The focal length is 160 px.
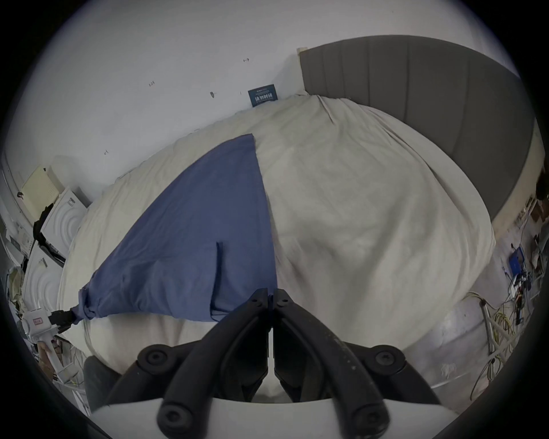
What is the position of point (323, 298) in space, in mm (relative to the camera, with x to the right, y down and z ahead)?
(55, 89, 166)

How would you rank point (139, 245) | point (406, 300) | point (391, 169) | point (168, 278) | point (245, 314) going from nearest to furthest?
point (245, 314)
point (406, 300)
point (168, 278)
point (391, 169)
point (139, 245)

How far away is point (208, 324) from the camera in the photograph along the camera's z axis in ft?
0.568

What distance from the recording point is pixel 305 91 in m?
0.795

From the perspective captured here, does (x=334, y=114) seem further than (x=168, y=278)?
Yes

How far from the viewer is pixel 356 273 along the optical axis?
171mm

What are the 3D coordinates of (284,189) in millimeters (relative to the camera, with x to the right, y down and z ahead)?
(18, -54, 286)

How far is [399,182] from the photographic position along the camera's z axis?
0.230m

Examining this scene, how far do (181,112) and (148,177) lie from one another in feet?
1.958

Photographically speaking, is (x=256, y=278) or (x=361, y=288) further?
(x=256, y=278)

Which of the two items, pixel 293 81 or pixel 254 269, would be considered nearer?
pixel 254 269

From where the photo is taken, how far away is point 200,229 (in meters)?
0.266

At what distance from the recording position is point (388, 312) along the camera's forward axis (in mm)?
136

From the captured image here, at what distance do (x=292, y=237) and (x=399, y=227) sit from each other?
0.158 m

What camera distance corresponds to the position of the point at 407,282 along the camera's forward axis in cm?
14.5

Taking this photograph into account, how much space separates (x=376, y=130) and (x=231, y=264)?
46.2 cm

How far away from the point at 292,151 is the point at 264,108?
0.590 metres

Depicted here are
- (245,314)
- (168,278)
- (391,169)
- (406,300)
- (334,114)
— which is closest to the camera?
(245,314)

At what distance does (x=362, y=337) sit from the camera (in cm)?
13.0

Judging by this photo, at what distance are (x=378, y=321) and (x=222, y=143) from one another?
1.794ft

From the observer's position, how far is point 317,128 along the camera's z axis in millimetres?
396

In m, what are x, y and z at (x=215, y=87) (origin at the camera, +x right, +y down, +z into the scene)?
(-0.375, -0.843, 0.756)

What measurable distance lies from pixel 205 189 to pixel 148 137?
1.037m
